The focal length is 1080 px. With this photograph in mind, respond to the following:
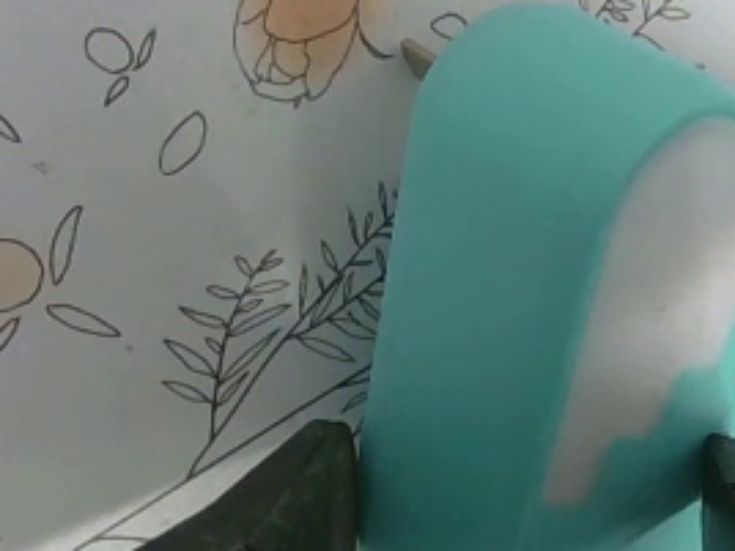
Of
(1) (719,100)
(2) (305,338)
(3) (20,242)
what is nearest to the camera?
(1) (719,100)

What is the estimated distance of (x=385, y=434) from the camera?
13.6 cm

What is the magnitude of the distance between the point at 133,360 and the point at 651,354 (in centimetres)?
6.5

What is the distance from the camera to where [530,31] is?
0.381ft

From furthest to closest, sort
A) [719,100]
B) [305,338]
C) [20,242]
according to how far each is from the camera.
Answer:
1. [305,338]
2. [20,242]
3. [719,100]

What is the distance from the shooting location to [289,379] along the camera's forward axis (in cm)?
15.4

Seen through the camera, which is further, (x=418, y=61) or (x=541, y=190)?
(x=418, y=61)

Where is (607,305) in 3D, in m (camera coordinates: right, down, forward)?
(0.025, 0.003, 0.110)

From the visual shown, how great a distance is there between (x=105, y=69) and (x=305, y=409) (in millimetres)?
56

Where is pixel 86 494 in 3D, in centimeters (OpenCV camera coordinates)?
(-3.6, 2.9, 14.4)

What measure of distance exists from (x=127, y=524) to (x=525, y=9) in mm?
85

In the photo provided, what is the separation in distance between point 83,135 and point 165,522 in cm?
5.5

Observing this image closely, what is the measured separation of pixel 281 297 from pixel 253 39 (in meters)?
0.04

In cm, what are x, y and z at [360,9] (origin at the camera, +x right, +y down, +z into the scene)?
(-0.1, -3.4, 14.0)

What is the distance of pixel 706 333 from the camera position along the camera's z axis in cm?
12.4

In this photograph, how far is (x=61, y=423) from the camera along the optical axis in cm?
13.9

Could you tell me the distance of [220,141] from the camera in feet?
0.45

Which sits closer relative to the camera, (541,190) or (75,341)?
(541,190)

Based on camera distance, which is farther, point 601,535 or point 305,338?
point 305,338

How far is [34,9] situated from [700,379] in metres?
0.09

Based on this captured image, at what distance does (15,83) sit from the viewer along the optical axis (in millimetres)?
123

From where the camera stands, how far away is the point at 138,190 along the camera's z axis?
5.27 inches

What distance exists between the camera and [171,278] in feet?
0.46
